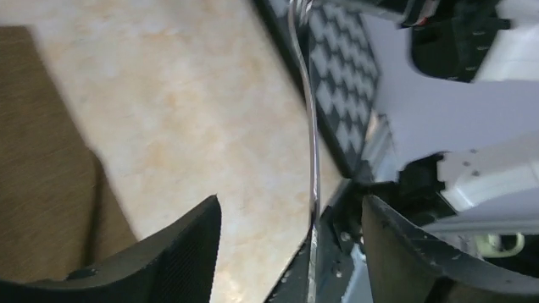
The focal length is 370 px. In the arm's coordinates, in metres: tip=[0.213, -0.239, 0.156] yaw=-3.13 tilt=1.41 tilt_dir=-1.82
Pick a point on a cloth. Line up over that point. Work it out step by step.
Cloth: pixel (27, 220)
Spot straight below the gripper: (119, 233)
Offset right in the picture: about -0.048 m
Offset up in the picture: about -0.001 m
Picture right, in the arm's axes = (cos(yaw), sin(yaw)) = (cos(-3.13), sin(-3.13)) = (-1.000, -0.012)
Picture up, in the arm's axes = (-sin(yaw), cos(yaw)) = (0.012, -1.000)
Move = offset right * picture right + offset up * picture up = -0.048 * (-1.000, -0.012) + (-0.001) * (0.012, -1.000) = (0.048, 0.002) m
Target = tip + move = (0.213, -0.239) + (0.048, 0.002) = (0.261, -0.237) m
Distance to move = sqrt(0.048^2 + 0.002^2) = 0.048 m
Lined up to begin with (within 0.02 m)? 0.048 >= 0.02, so no
